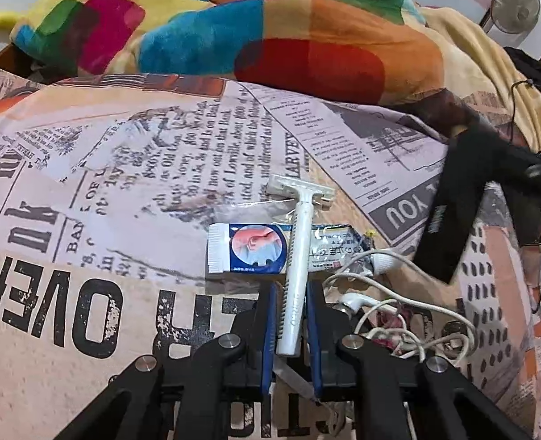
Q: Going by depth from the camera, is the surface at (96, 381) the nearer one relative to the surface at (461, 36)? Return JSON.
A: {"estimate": true}
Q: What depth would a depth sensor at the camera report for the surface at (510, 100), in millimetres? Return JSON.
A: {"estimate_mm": 284}
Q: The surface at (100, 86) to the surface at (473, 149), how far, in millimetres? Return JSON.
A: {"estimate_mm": 281}
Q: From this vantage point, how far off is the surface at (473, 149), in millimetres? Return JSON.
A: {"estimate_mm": 84}
